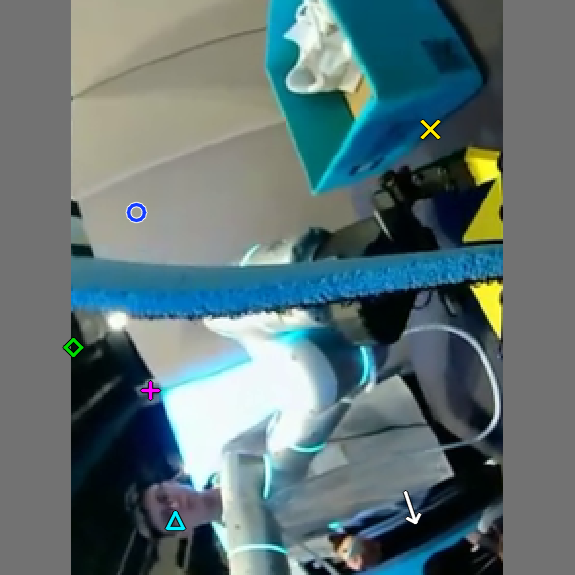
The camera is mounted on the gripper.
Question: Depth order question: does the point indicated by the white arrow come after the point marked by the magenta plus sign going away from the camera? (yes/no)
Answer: no

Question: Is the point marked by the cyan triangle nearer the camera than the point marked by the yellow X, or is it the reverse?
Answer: the point marked by the yellow X

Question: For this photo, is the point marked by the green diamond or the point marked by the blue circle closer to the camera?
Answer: the point marked by the blue circle

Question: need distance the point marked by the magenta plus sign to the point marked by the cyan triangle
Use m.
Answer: 4.89 meters

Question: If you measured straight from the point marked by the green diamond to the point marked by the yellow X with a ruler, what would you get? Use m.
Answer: 5.89 meters

